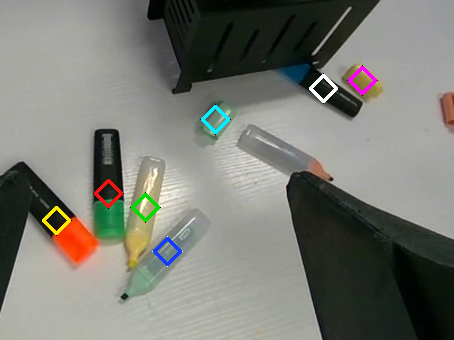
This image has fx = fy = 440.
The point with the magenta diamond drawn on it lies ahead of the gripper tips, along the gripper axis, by 277mm.
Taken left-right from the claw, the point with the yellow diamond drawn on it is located 94mm left.
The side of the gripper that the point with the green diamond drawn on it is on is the left.
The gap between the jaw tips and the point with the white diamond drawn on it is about 381mm.
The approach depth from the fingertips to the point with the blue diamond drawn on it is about 78mm.
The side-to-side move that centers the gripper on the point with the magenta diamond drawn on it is 221mm right.
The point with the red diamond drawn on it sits 249mm from the gripper's fingertips.
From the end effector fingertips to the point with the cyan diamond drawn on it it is 299mm.
